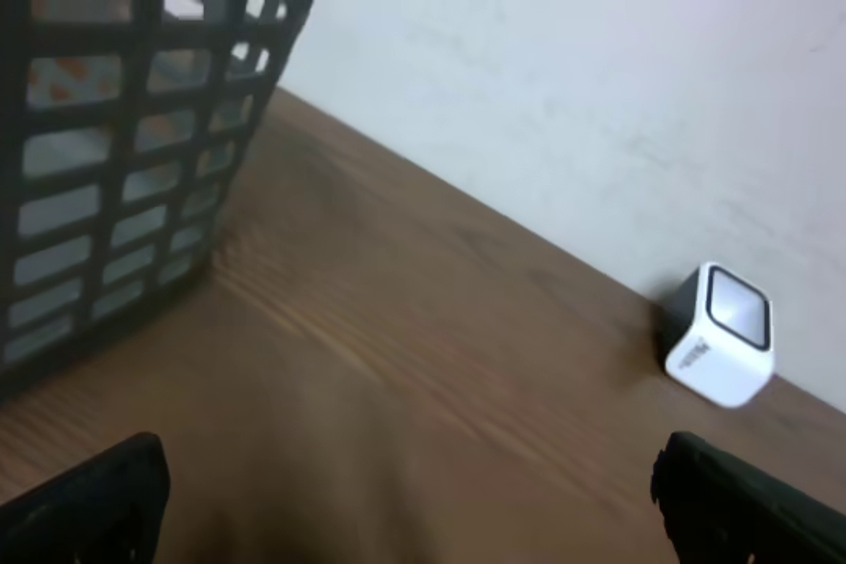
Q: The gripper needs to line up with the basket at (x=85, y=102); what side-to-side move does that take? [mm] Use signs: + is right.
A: -87
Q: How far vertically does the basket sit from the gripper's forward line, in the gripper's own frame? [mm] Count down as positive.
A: -56
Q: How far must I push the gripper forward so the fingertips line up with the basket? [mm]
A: 73
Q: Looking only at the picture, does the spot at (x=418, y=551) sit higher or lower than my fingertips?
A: lower
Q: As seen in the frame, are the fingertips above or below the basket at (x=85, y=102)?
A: below
